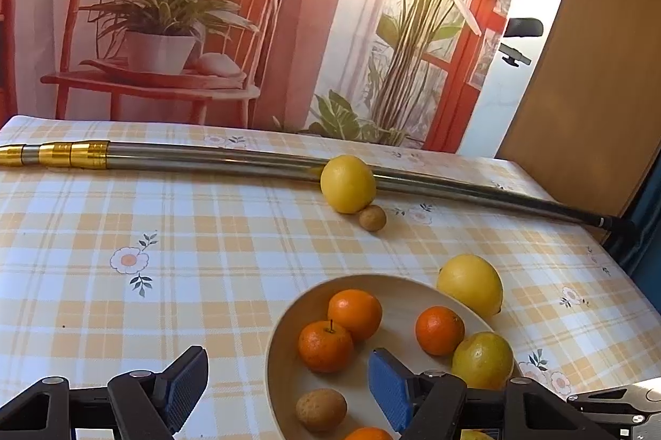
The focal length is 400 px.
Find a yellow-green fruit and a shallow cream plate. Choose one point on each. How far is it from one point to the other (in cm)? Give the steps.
Yellow-green fruit: pixel (348, 184), depth ≈ 38.5 cm
Shallow cream plate: pixel (401, 298), depth ≈ 31.2 cm
Difference in the image plane ≈ 10.9 cm
Depth difference = 38.5 - 31.2 = 7.3 cm
Total distance = sqrt(difference in the image plane^2 + depth difference^2) = sqrt(10.9^2 + 7.3^2) = 13.1 cm
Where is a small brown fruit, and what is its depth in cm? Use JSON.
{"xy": [321, 408], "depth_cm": 21.6}
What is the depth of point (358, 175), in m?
0.387
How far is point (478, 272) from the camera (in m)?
0.308
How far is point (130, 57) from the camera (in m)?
0.680
